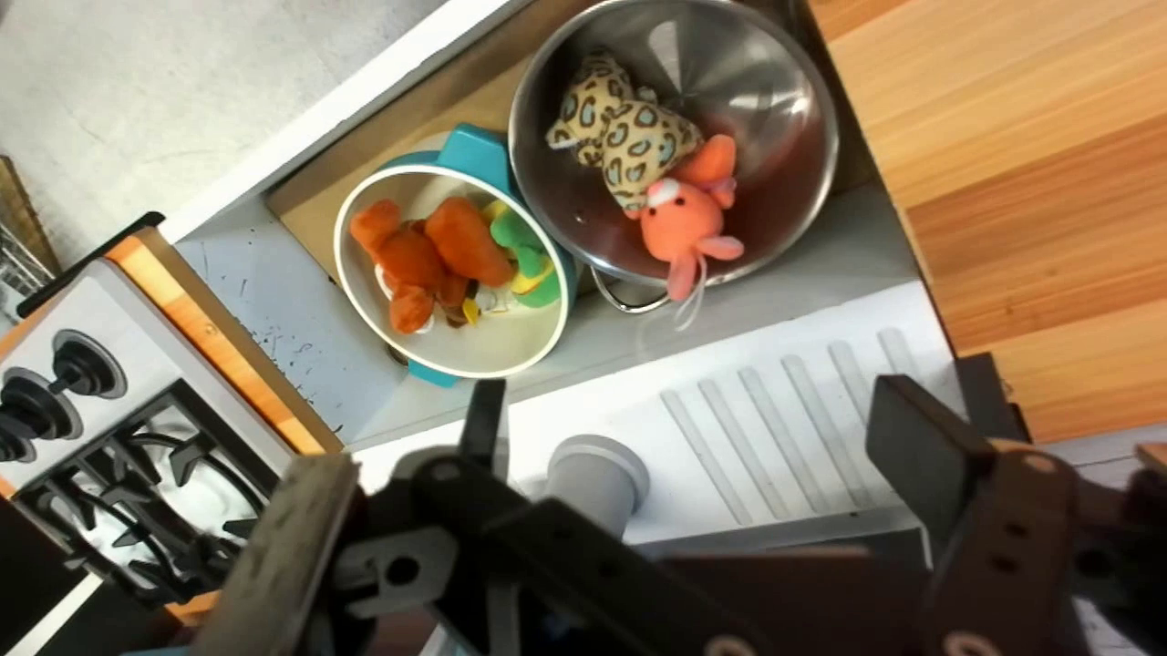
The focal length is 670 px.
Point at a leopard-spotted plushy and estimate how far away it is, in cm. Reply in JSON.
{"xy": [630, 138], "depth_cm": 28.5}
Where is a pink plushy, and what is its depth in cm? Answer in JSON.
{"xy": [682, 221], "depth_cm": 29.7}
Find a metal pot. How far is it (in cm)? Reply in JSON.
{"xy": [727, 69], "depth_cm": 29.7}
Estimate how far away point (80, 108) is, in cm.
107.2
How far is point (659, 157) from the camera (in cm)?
28.5
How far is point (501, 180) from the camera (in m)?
0.296
